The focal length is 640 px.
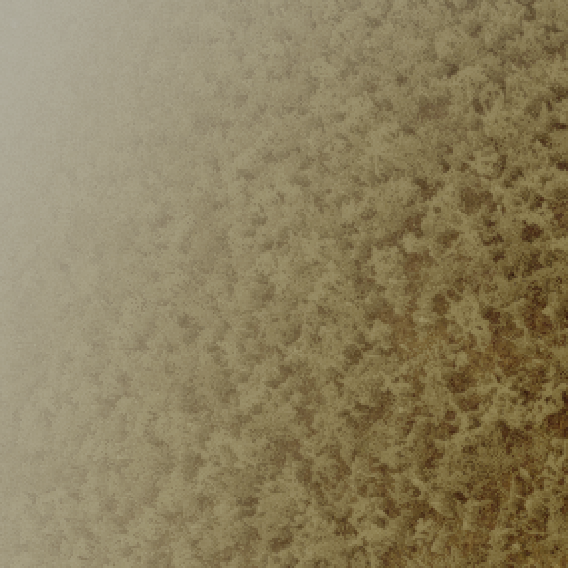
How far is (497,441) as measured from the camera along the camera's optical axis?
710cm

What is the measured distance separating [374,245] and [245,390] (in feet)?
10.2

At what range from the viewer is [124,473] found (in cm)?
1172

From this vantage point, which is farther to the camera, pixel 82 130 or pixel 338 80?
pixel 82 130

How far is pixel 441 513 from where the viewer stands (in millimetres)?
7134

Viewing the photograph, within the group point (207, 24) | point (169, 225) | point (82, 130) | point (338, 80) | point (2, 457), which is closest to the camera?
point (338, 80)

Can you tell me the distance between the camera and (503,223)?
319 inches

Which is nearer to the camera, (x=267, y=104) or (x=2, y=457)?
(x=267, y=104)

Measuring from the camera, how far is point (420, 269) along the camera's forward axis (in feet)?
30.4

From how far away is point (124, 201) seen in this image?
51.4 feet

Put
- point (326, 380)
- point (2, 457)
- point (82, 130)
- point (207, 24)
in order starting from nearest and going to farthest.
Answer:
point (326, 380) → point (2, 457) → point (207, 24) → point (82, 130)

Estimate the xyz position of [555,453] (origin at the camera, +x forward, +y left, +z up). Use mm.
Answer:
(6644, -2959, -1860)

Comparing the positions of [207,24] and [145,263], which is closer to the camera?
[145,263]

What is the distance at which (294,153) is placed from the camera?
12231mm

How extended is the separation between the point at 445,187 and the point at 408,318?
76.0 inches

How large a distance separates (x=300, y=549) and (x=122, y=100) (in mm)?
14272

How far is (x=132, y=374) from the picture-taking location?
12453 mm

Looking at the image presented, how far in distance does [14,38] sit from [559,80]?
27.6m

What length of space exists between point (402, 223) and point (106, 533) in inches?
287

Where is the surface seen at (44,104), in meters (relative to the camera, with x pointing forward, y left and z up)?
(22.30, 7.96, 5.94)

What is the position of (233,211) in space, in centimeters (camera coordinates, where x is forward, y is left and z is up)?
(1235, 93, 134)

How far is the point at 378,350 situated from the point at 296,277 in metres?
2.28

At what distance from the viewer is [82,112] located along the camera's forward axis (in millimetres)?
20082
